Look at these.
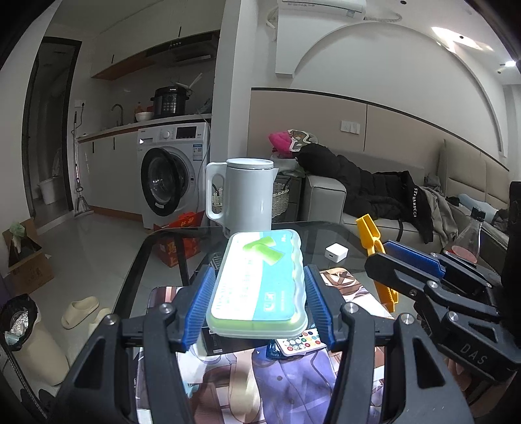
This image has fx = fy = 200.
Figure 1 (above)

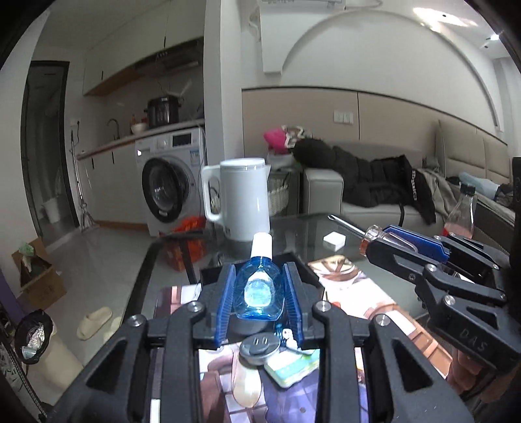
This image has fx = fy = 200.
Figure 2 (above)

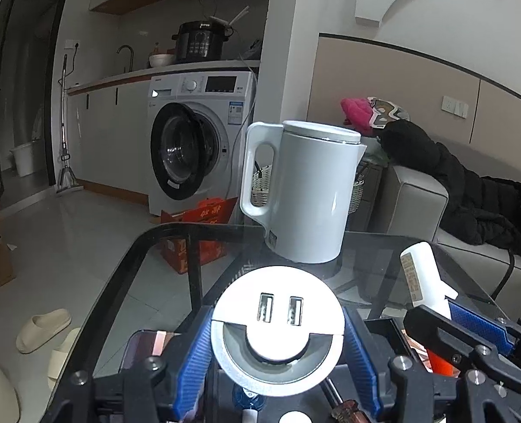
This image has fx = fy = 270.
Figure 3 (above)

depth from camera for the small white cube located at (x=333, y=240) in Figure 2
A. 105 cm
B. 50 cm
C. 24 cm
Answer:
B
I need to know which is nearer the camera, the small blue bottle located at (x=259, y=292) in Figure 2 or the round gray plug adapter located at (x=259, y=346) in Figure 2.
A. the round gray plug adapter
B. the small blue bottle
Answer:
B
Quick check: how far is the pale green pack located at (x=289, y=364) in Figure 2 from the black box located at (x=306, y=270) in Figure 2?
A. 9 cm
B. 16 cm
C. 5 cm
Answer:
B
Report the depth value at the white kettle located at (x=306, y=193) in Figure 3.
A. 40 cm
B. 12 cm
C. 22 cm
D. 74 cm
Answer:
A
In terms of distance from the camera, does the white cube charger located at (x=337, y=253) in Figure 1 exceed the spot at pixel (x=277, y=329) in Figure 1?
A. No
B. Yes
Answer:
B
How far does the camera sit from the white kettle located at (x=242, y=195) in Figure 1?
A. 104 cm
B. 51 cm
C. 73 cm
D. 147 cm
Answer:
B
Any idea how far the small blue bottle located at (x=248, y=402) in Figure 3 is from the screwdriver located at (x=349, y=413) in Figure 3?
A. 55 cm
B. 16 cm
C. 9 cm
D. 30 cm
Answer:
C
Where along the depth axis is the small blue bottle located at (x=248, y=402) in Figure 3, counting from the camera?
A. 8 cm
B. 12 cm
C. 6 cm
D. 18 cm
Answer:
D
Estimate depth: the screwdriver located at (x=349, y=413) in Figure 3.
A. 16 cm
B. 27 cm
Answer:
A
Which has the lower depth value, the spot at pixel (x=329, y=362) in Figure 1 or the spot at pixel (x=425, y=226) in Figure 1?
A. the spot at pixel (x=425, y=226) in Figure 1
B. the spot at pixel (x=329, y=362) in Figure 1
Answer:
B
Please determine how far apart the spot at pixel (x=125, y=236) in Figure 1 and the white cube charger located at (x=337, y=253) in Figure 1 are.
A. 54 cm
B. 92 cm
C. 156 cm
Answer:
C
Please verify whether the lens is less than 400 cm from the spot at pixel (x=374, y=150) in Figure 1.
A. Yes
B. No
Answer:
A
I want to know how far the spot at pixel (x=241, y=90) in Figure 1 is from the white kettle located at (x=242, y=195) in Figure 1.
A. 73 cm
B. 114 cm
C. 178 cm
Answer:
B
